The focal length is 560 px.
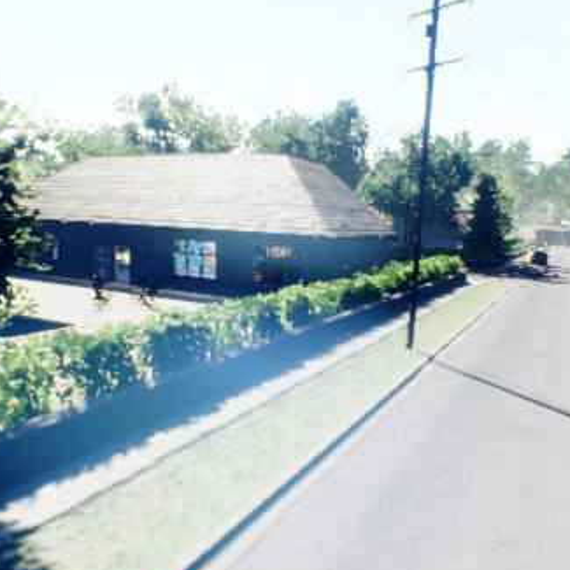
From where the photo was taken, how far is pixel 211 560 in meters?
6.84

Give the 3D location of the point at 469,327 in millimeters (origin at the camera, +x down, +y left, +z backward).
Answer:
(1781, -7796, -23837)

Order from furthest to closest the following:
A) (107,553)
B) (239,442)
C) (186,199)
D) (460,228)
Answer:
(460,228) → (186,199) → (239,442) → (107,553)

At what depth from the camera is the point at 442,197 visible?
59.4 m

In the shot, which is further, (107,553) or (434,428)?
(434,428)

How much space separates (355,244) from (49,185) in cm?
2156

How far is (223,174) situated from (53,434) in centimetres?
2519

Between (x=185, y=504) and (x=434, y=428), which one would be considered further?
(x=434, y=428)

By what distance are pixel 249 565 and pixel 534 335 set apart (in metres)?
18.9

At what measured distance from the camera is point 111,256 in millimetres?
32084

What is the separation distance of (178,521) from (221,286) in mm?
21939

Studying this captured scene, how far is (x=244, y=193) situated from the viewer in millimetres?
30428

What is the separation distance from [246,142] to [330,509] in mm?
66396

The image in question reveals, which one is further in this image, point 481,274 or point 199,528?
point 481,274

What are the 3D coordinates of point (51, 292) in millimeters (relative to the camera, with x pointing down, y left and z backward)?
(346, 11612, -27828)

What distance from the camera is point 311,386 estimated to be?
13.8 m

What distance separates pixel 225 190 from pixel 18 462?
79.3ft

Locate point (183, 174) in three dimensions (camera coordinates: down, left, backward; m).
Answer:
(-6.67, 6.14, -33.83)

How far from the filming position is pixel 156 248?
3081cm

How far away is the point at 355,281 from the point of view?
23.1 meters

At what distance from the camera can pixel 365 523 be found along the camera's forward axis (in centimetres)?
785

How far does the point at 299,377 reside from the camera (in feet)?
47.7

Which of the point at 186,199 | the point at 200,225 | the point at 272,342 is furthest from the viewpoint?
the point at 186,199
